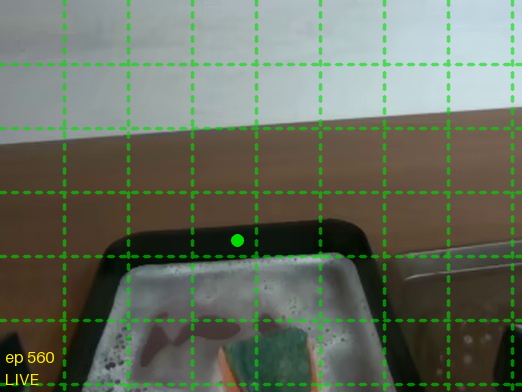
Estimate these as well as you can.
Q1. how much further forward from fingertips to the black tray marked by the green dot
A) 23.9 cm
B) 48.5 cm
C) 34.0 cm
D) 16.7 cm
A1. A

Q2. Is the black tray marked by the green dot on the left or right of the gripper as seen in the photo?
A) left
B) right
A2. A

